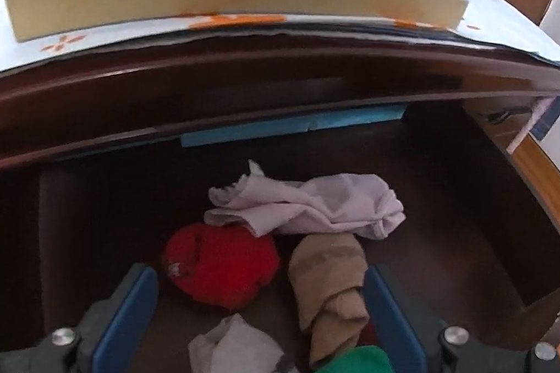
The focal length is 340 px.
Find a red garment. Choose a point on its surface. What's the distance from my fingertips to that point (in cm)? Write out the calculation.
Where the fingertips would meet: pixel (258, 268), depth: about 13.1 cm
Red garment: pixel (220, 265), depth: about 20.1 cm
Ahead = object depth - fingertip depth = 20.1 - 13.1 = 7.0 cm
Right of the fingertips: about -2.3 cm
Down from the fingertips: about 1.7 cm
Distance = sqrt(ahead^2 + right^2 + down^2) = sqrt(7.0^2 + (-2.3)^2 + 1.7^2) = 7.6 cm
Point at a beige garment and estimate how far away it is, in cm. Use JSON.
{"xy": [328, 265], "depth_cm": 20.4}
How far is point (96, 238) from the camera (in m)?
0.227
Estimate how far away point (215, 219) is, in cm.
22.2
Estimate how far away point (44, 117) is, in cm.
12.8
